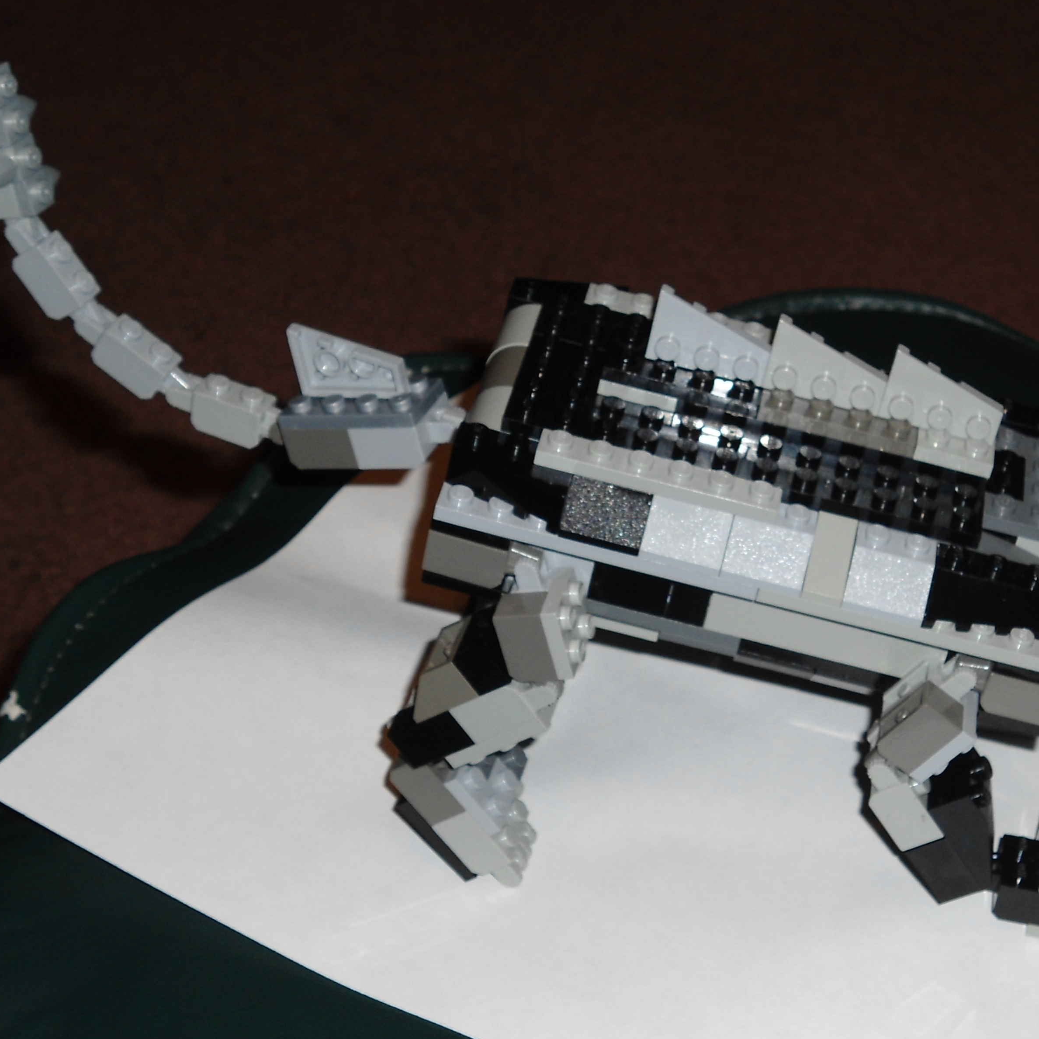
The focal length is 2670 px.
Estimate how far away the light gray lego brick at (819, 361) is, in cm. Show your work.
Edges: (770, 351), (887, 385)
Physical size ~ 2.4 cm
Size in the image = sqrt((887 - 770)**2 + (385 - 351)**2) = 122 px
Depth = focal length * physical size / size in the image = 2670 * 2.4 / 122 = 52.5 cm
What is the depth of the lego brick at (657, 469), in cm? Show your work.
Edges: (538, 445), (780, 506)
Physical size ~ 4.8 cm
Size in the image = sqrt((780 - 538)**2 + (506 - 445)**2) = 250 px
Depth = focal length * physical size / size in the image = 2670 * 4.8 / 250 = 51.3 cm
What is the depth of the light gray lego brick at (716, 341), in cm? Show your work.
Edges: (653, 320), (770, 351)
Physical size ~ 2.4 cm
Size in the image = sqrt((770 - 653)**2 + (351 - 320)**2) = 121 px
Depth = focal length * physical size / size in the image = 2670 * 2.4 / 121 = 53.0 cm
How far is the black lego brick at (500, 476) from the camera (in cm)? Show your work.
Edges: (452, 442), (565, 495)
Physical size ~ 2.4 cm
Size in the image = sqrt((565 - 452)**2 + (495 - 442)**2) = 125 px
Depth = focal length * physical size / size in the image = 2670 * 2.4 / 125 = 51.3 cm
